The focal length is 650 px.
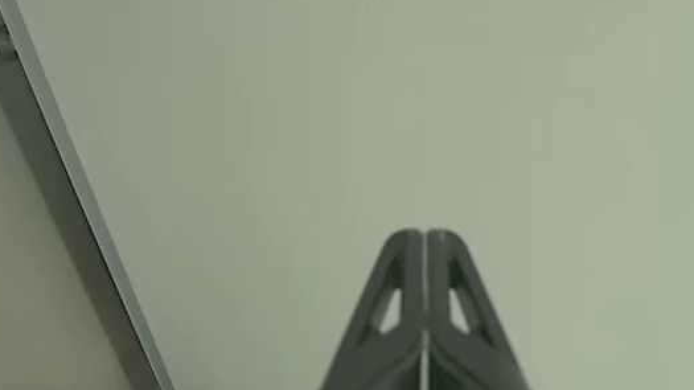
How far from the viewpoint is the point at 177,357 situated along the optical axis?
2.872ft

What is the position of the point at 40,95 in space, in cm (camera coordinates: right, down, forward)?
(-30.7, -10.1, 68.2)

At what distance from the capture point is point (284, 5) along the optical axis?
582 mm

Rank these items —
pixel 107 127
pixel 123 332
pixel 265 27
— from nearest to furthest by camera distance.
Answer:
pixel 265 27 < pixel 107 127 < pixel 123 332

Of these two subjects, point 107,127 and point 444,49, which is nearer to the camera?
point 444,49

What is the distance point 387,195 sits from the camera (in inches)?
26.53

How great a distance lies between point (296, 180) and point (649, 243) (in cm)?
37.5

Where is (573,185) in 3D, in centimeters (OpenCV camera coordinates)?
(22.7, -1.1, 62.7)

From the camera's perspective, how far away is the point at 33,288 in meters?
0.772

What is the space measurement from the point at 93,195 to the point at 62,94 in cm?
12.0

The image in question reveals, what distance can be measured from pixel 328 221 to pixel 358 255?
0.054m

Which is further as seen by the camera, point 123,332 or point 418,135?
point 123,332

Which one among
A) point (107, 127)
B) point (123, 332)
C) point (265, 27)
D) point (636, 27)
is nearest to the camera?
point (636, 27)

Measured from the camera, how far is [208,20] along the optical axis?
23.72 inches

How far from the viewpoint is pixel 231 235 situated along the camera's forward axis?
74.0cm

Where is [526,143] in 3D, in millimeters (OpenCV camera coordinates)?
(175, -51, 610)

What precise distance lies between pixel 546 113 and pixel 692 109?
0.128 m

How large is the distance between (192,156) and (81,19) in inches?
6.45

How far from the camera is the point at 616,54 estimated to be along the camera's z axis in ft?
1.786

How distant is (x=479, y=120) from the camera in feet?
1.992

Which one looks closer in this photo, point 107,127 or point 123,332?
point 107,127

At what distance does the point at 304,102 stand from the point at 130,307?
15.09 inches

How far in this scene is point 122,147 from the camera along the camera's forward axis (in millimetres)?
699
